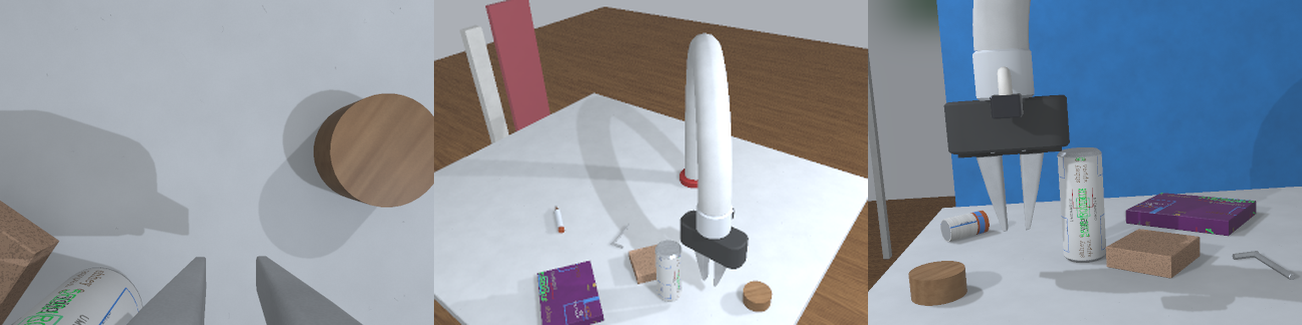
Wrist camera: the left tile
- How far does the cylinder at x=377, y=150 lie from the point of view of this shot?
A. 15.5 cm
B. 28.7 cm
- A.
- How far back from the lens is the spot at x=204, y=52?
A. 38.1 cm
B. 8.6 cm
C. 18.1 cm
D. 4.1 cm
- C.
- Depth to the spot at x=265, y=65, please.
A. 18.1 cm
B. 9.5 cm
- A.
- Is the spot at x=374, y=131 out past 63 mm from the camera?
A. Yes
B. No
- A.
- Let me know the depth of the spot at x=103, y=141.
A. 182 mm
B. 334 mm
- A.
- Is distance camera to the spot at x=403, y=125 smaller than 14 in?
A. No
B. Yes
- B.
